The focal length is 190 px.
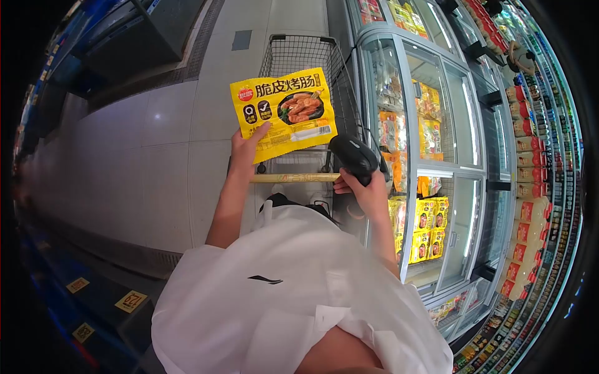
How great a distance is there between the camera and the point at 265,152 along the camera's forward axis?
1.253 ft

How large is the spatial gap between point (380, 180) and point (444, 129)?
1.31 metres

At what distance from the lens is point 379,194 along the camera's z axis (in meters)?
0.32

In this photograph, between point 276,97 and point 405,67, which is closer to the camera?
point 276,97

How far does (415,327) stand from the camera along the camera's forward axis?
17.3cm

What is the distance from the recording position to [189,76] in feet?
4.66

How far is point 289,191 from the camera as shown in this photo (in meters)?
1.53

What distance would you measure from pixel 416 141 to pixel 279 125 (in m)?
0.66

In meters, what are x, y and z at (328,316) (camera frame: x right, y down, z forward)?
(0.023, 0.135, 0.161)

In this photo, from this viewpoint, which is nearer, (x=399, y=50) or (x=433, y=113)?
(x=399, y=50)

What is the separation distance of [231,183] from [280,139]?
0.14 m

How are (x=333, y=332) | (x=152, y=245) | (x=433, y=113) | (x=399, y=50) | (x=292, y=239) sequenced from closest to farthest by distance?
(x=333, y=332), (x=292, y=239), (x=399, y=50), (x=433, y=113), (x=152, y=245)

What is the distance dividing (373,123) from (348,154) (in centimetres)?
65.6

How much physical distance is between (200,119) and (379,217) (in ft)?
5.54

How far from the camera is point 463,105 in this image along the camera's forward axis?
33.74 inches

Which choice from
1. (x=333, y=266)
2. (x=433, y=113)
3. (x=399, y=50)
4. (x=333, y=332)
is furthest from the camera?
(x=433, y=113)

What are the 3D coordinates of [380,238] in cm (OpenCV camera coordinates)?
(14.1, 10.0, 33.0)

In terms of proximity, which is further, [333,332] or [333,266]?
[333,266]

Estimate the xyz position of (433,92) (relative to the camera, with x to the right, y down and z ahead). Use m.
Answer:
(0.990, -0.717, 1.099)

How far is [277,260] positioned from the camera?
272 mm

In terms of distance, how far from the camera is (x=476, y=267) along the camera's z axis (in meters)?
0.82

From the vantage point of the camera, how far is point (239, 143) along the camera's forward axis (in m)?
0.35

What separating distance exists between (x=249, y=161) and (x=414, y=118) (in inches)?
29.93
